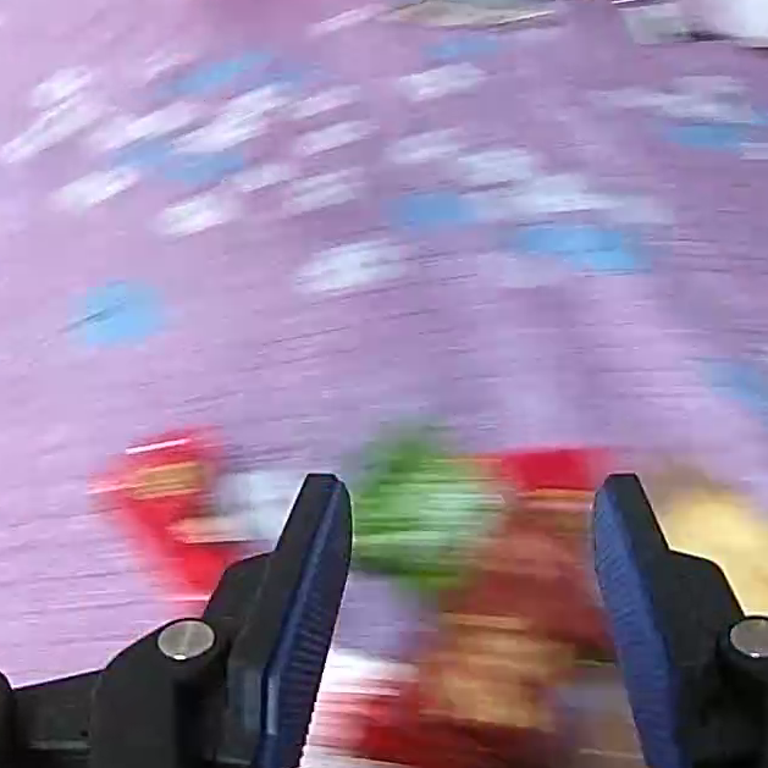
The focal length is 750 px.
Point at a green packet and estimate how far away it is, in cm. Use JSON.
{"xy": [426, 503], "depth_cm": 19.4}
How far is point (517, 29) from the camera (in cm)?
42.1
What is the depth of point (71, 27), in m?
0.35
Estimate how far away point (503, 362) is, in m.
0.26
